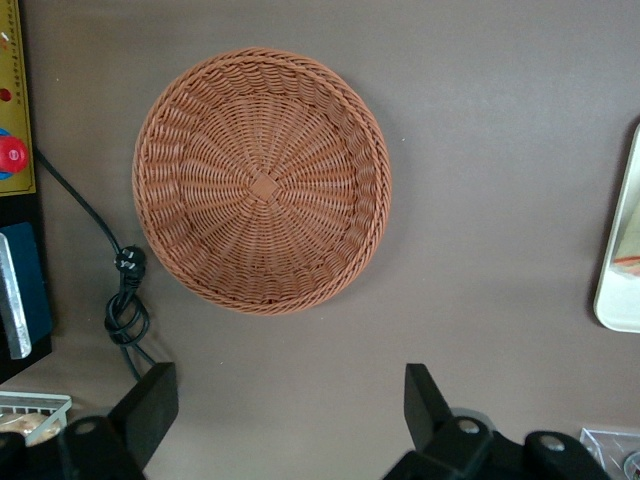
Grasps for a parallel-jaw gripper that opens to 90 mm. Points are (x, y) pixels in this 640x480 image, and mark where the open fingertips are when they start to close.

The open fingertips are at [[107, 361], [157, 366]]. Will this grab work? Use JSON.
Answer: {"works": false, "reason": "off_balance"}

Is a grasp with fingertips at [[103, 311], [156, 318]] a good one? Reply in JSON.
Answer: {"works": true}

